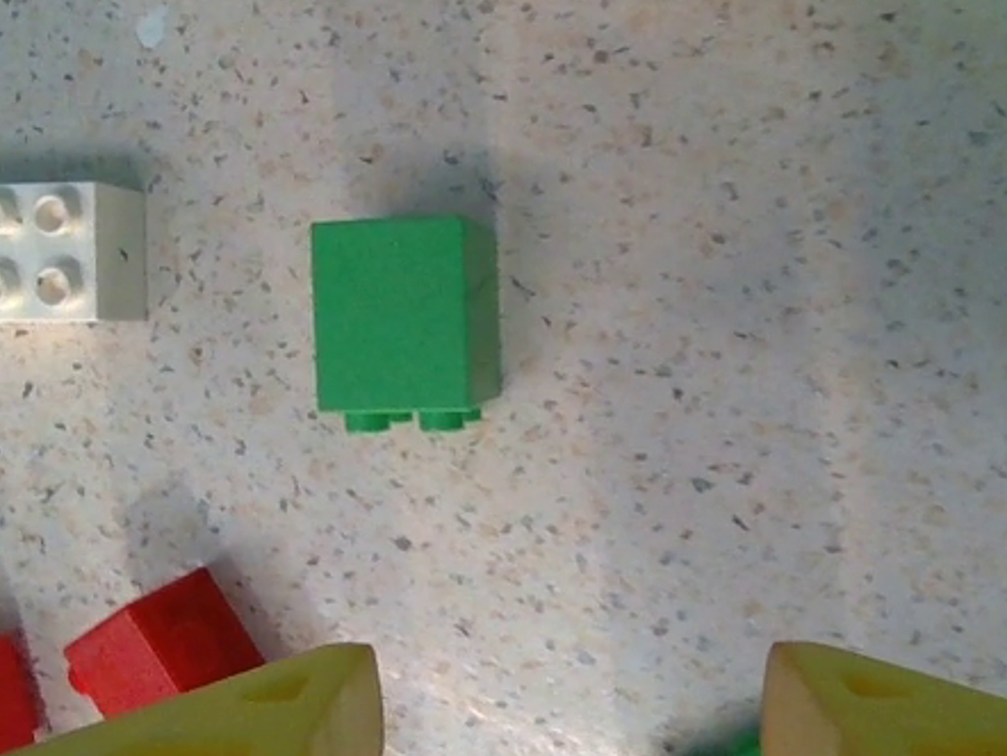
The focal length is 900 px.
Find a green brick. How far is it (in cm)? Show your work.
Location: (406, 317)
Edges: (402, 216), (410, 417)
Apparent size = √((410 - 402)² + (417 - 216)²) = 201 px
True size ≈ 3.9 cm
Distance = focal length × true size / apparent size = 900 × 3.9 / 201 = 17.5 cm
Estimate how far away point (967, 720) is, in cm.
7.1
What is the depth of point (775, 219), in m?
0.195
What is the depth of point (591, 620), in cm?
20.5
